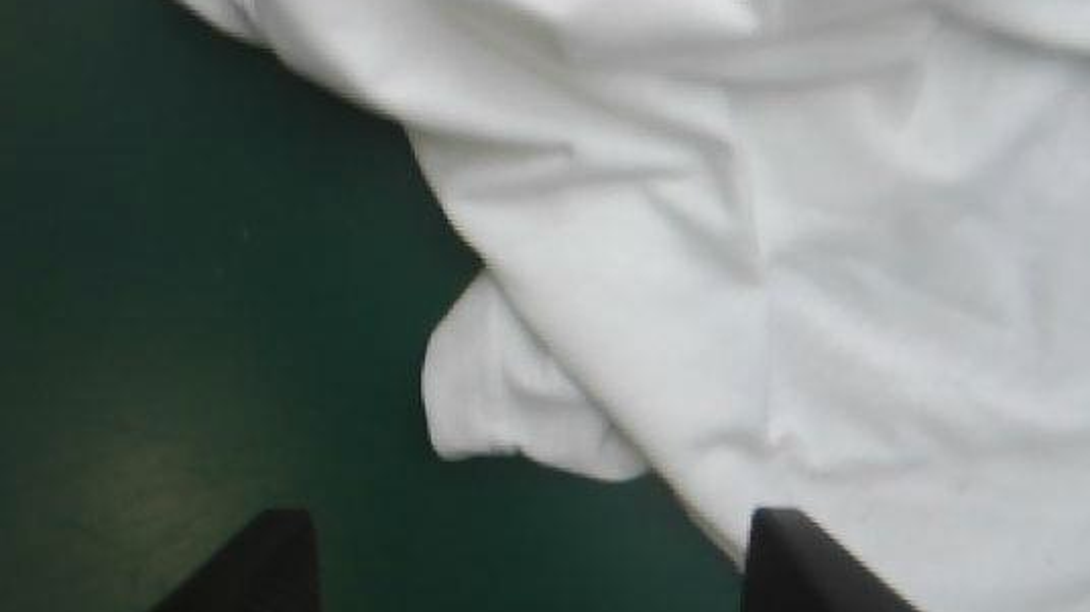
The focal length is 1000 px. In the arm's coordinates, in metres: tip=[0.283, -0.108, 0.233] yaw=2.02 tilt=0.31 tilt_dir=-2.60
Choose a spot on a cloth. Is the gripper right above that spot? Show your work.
Cloth: at (806, 161)
Spot straight below the gripper: (550, 400)
Offset right in the picture ~ 0.071 m
Offset up in the picture ~ 0.064 m
Picture right, in the arm's axes = (cos(yaw), sin(yaw)) = (cos(2.02), sin(2.02)) = (-0.434, 0.901)
Picture up, in the arm's axes = (-sin(yaw), cos(yaw)) = (-0.901, -0.434)
Move = offset right * picture right + offset up * picture up = 0.071 * (-0.434, 0.901) + 0.064 * (-0.901, -0.434) = (-0.088, 0.036) m
New position = tip + move = (0.283, -0.108) + (-0.088, 0.036) = (0.195, -0.072) m
Length of the move = sqrt((-0.088)**2 + 0.036**2) = 0.095 m
Lined up (within 0.02 m)? 0.095 >= 0.02, so no
